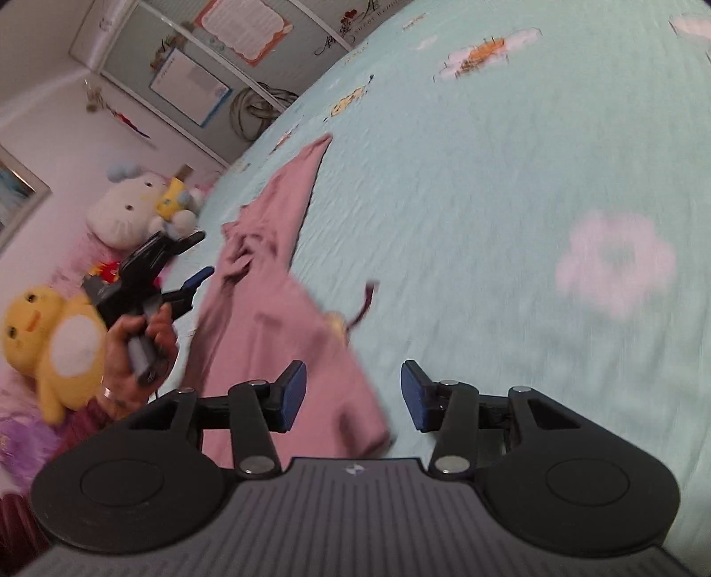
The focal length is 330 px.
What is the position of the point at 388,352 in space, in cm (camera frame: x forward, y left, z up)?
(18.5, -1.8, -3.6)

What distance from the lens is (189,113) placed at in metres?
2.150

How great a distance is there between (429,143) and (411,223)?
99 millimetres

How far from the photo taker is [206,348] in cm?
40.9

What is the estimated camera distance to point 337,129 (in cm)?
52.1

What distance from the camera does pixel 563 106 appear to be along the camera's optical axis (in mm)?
172

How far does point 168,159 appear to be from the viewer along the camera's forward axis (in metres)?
2.083

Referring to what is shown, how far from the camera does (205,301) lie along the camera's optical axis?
521 millimetres

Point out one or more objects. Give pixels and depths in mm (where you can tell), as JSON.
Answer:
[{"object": "garment", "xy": [276, 318]}, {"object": "bedspread", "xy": [488, 199], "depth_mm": 187}]

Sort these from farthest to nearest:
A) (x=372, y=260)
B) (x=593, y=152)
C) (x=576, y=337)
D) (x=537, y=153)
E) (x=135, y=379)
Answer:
(x=135, y=379)
(x=372, y=260)
(x=537, y=153)
(x=593, y=152)
(x=576, y=337)

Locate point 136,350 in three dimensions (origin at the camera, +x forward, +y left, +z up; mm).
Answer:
(305, 246, -69)

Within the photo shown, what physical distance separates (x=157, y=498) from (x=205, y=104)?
279.8cm

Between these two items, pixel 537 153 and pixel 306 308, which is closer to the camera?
pixel 537 153

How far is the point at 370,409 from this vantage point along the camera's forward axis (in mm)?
152

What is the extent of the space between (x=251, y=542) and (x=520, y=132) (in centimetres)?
25.4

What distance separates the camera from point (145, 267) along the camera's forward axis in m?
0.361

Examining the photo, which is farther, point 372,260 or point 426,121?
point 426,121

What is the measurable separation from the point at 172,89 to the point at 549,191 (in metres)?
2.846
